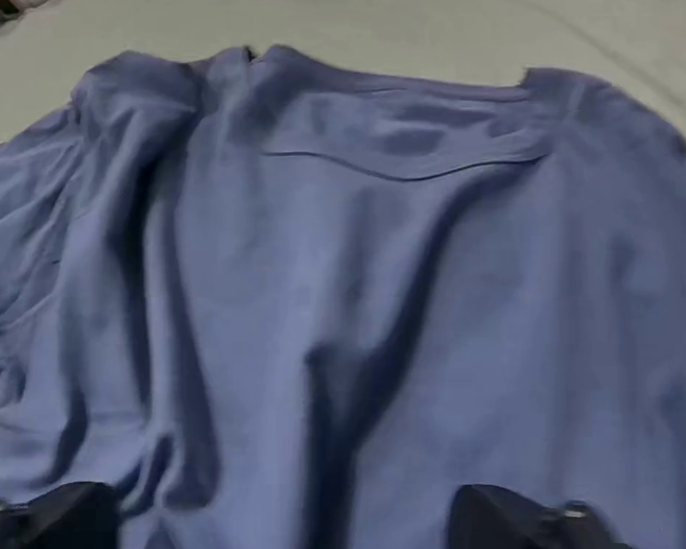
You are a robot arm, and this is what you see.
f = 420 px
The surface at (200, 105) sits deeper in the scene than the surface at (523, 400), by 2.1 inches.
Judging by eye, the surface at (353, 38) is 9.8 inches from the camera.
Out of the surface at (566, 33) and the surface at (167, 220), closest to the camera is the surface at (167, 220).
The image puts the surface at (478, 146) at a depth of 7.9 inches.
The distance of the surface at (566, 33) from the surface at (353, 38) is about 6.9 inches.
